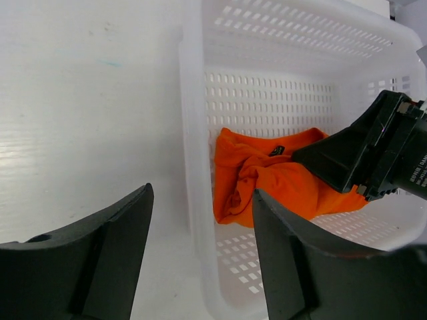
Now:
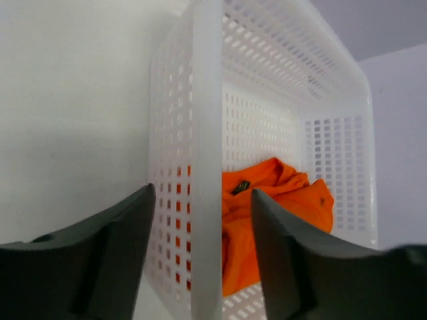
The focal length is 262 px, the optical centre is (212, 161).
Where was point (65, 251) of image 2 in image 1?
on the gripper
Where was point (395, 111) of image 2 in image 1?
out of view
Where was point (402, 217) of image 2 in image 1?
out of view
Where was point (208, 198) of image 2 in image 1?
moved
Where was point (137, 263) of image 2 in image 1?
on the gripper
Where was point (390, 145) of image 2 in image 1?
out of view
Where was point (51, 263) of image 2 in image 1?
on the gripper
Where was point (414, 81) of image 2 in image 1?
out of view
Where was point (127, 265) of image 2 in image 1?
on the gripper
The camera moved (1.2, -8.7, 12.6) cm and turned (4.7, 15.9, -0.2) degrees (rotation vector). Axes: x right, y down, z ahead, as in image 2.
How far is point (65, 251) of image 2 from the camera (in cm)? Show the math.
In image 1: it moves with the camera, so can't triangulate
Estimated depth ≈ 6.2 cm
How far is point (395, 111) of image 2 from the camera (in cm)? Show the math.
In image 1: out of view, so can't triangulate
Estimated depth ≈ 45.1 cm
